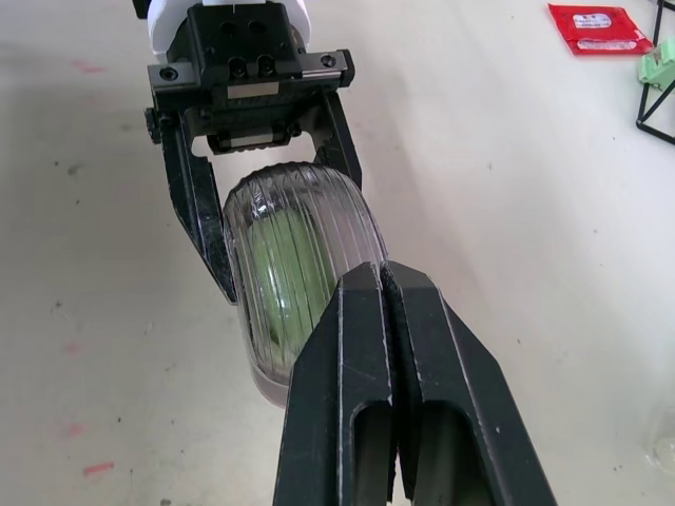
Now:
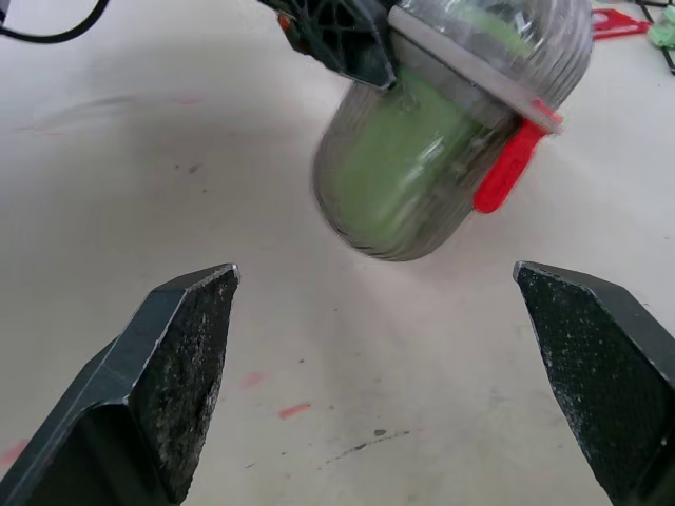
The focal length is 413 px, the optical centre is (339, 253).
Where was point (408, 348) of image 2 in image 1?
[220, 423]
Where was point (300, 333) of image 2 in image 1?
[126, 391]
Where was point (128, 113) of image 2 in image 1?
[19, 69]
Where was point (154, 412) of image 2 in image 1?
on the gripper
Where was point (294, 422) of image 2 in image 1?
[95, 480]
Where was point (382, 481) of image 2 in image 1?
out of view
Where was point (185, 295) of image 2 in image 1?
on the gripper
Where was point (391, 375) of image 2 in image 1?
[195, 448]
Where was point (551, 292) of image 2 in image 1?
on the gripper
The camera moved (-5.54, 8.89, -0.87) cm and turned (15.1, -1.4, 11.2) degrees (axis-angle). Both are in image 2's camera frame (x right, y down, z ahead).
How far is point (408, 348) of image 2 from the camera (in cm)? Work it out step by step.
In image 1: (220, 423)
Lens distortion: small
Corrected for the turn = (220, 423) rotated by (-15.1, 1.4, -11.2) degrees = (264, 591)
Parallax in y = 591 - 348 = 243 px
Pixels from centre = 591 - 253 = 338 px
Depth = (focal length · move down - pixels from centre · move ahead) / parallax = (413 · 8.89 - 338 · (-0.87)) / 243 = (3671.57 - (-294.06)) / 243 = 3965.63 / 243 = 16.3 cm
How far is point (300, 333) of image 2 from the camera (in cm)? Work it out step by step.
In image 1: (126, 391)
Lens distortion: small
Corrected for the turn = (126, 391) rotated by (-15.1, 1.4, -11.2) degrees = (154, 570)
Parallax in y = 570 - 333 = 237 px
Pixels from centre = 570 - 253 = 317 px
Depth = (focal length · move down - pixels from centre · move ahead) / parallax = (413 · 8.89 - 317 · (-0.87)) / 237 = (3671.57 - (-275.79)) / 237 = 3947.36 / 237 = 16.7 cm
